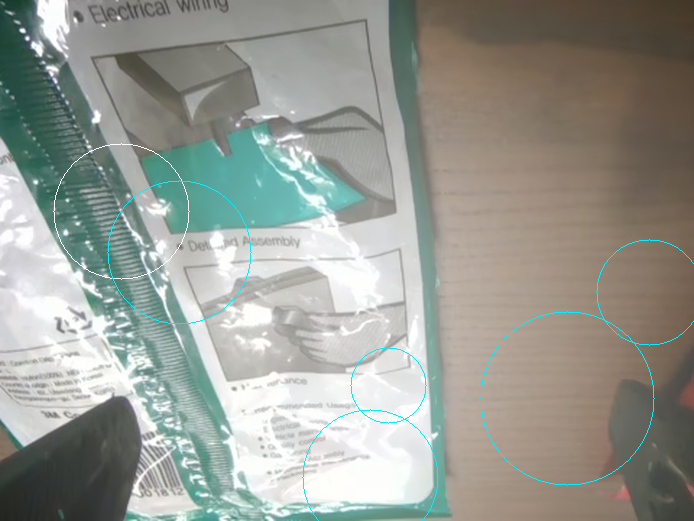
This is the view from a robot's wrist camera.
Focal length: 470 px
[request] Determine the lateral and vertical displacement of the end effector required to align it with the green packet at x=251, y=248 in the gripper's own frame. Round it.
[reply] 1 inch left / 1 inch up
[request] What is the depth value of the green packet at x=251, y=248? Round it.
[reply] about 4 inches
